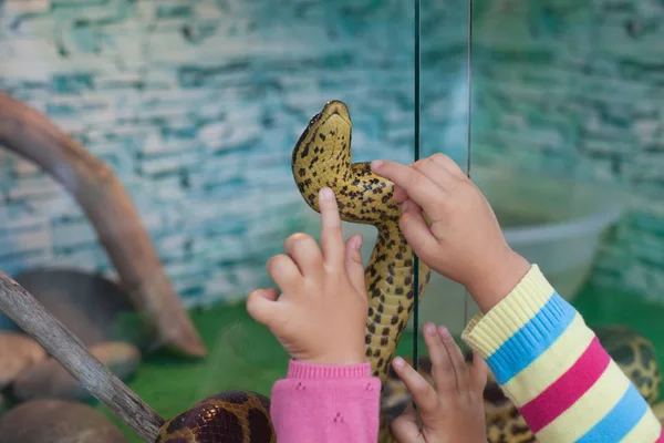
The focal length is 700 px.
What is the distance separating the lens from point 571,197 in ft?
3.88

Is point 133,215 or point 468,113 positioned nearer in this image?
point 468,113

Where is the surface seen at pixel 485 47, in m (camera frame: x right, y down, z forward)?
(0.23, -0.26, 1.03)

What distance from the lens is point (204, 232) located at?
108 centimetres

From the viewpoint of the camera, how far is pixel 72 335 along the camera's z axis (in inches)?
21.0

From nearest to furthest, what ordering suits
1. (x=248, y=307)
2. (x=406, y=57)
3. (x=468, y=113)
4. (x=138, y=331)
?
(x=248, y=307) → (x=468, y=113) → (x=406, y=57) → (x=138, y=331)

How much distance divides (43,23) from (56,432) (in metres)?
0.61

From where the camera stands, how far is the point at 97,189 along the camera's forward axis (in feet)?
3.72

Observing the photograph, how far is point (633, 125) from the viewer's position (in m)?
1.21

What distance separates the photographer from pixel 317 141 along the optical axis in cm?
51

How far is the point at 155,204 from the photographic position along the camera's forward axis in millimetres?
1133

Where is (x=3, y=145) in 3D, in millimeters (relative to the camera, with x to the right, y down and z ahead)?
(-524, -121, 1112)

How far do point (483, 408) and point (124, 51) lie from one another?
2.64ft

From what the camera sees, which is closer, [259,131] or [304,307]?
[304,307]

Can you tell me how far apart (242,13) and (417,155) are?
1.92 feet

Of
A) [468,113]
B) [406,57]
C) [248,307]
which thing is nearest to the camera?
[248,307]

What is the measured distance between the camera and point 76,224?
44.7 inches

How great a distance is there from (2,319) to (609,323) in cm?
91

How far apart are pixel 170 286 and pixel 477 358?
24.1 inches

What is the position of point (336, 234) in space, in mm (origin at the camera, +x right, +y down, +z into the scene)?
(3, 9, 471)

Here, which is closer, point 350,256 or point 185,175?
point 350,256

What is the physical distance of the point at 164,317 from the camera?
3.45 ft

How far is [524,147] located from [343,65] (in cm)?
36
